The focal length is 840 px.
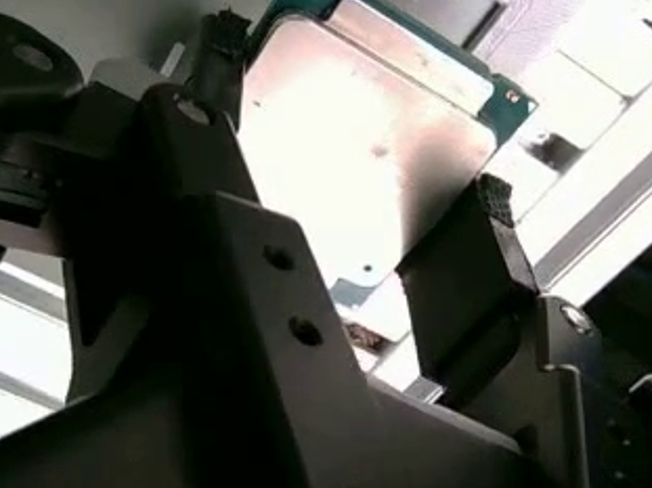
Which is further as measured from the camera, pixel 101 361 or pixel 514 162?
pixel 514 162

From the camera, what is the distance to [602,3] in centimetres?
19.9

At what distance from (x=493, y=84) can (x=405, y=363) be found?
4.99 inches

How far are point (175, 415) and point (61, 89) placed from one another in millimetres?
51

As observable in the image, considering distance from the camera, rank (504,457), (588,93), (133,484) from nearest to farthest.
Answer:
(133,484) < (504,457) < (588,93)

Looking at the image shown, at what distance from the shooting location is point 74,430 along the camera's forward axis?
7.1cm

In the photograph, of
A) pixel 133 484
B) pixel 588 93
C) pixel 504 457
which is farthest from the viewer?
pixel 588 93

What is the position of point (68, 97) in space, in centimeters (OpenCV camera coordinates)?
(-3.4, -1.9, 10.9)

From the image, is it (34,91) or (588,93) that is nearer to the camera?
(34,91)

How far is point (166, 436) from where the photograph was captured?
0.245 ft

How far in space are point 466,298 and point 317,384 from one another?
0.076 meters

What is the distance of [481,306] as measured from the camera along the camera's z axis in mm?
145

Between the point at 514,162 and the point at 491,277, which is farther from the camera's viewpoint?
the point at 514,162

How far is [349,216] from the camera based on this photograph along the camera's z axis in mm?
160

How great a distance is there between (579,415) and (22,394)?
0.204m

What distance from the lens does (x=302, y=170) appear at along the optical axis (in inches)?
6.03

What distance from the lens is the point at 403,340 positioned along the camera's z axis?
0.258m

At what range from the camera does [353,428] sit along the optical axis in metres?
0.076

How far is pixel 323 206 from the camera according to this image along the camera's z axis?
158mm

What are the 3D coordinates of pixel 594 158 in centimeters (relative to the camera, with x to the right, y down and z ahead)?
(6.9, -2.2, 22.2)

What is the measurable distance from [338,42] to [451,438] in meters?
0.075

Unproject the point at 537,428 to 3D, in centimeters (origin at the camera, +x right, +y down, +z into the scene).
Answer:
(2.7, 2.3, 10.5)

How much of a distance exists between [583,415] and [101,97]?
7.8 cm
